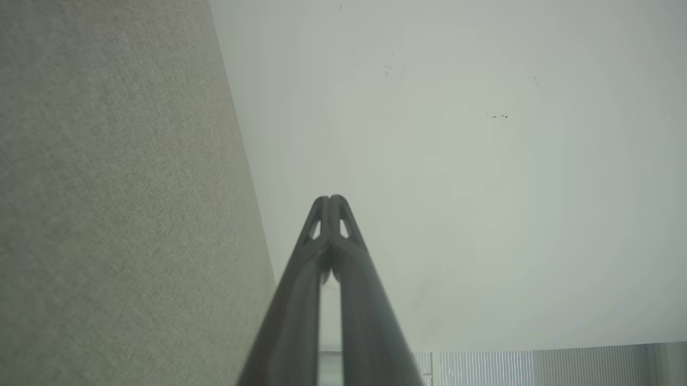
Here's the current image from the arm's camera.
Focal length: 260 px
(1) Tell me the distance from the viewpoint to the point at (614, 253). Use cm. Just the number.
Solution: 77.8
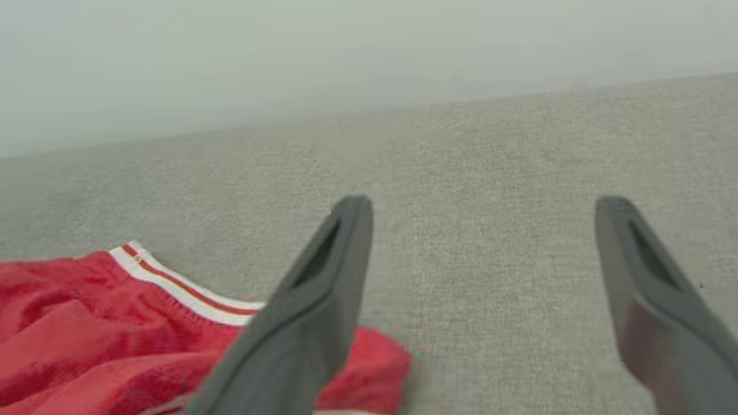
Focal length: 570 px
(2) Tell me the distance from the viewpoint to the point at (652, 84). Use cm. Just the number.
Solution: 39.7
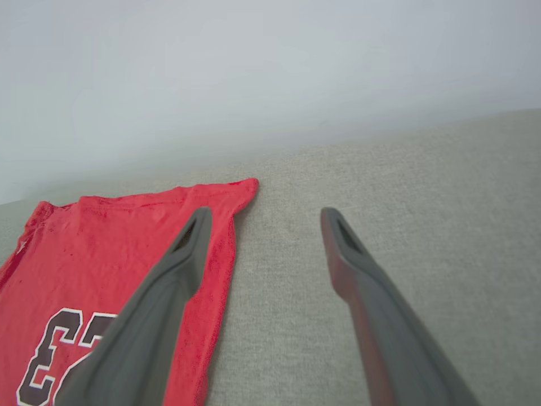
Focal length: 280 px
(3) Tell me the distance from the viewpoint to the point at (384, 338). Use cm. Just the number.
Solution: 6.3
